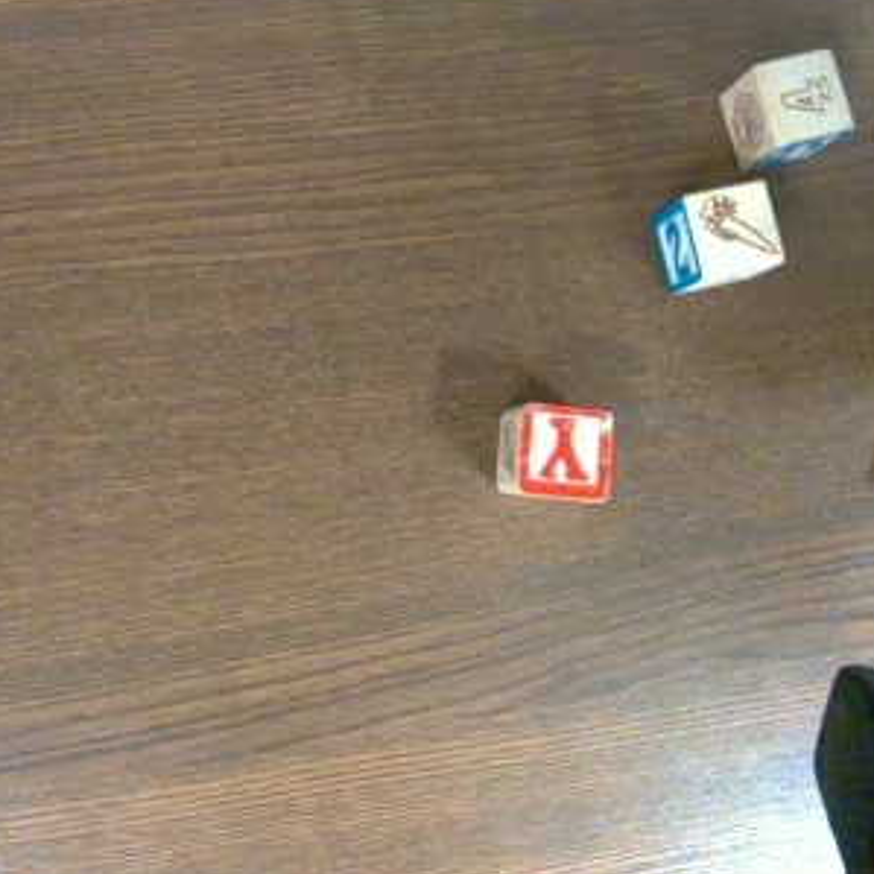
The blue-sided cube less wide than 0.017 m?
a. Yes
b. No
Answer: b. No
